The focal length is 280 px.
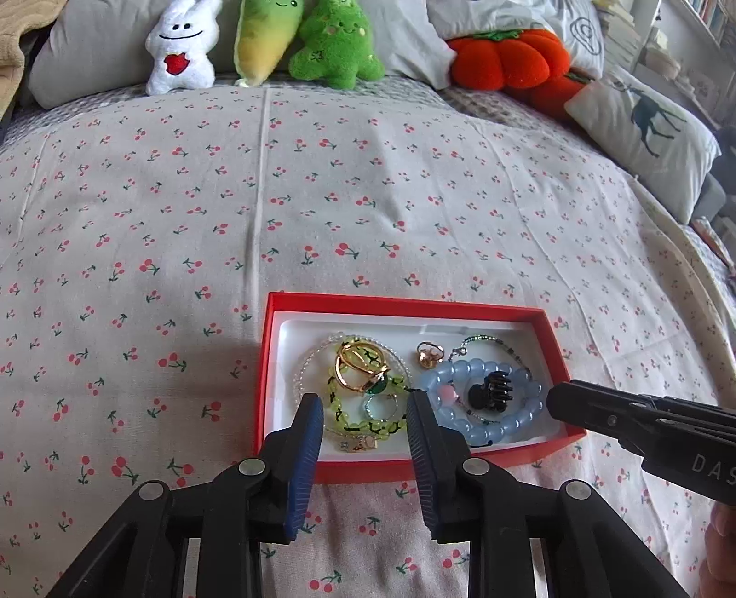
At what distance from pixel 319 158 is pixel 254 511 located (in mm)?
330

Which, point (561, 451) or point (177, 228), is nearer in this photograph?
point (561, 451)

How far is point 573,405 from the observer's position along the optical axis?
13.6 centimetres

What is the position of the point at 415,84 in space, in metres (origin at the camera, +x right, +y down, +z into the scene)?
(0.099, -0.477, 0.600)

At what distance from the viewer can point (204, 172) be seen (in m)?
0.288

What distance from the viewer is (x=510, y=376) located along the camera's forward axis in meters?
0.197

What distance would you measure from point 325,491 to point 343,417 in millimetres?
52

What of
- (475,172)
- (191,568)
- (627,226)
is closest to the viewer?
(191,568)

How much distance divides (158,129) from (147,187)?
0.273 feet

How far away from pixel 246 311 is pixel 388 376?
10.9cm

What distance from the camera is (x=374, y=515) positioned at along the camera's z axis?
0.169 meters

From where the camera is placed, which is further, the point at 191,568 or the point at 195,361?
the point at 195,361

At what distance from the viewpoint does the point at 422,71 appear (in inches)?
23.56

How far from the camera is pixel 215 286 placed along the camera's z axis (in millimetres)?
228

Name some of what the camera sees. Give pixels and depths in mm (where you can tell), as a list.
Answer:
- blue bead bracelet (520, 421)
- deer-print pillow (644, 117)
- green bead bracelet (359, 426)
- orange pumpkin cushion (499, 58): 560 mm
- red box (548, 349): 203 mm

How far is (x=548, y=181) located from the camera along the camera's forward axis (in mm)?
409

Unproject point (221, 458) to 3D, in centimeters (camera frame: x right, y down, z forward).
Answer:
(-8.2, 8.3, 16.5)

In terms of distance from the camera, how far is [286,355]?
0.590 feet
